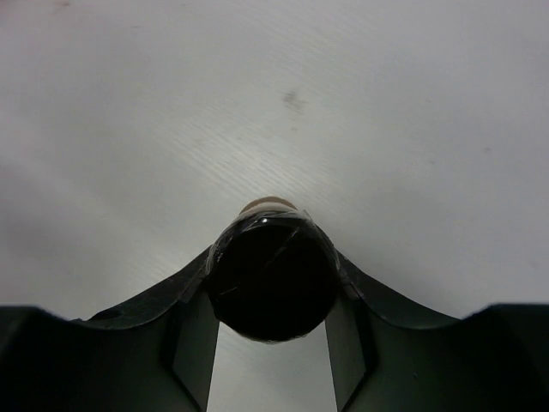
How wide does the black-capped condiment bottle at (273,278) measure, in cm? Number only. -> 4.0
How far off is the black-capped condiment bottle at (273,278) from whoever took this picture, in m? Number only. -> 0.099
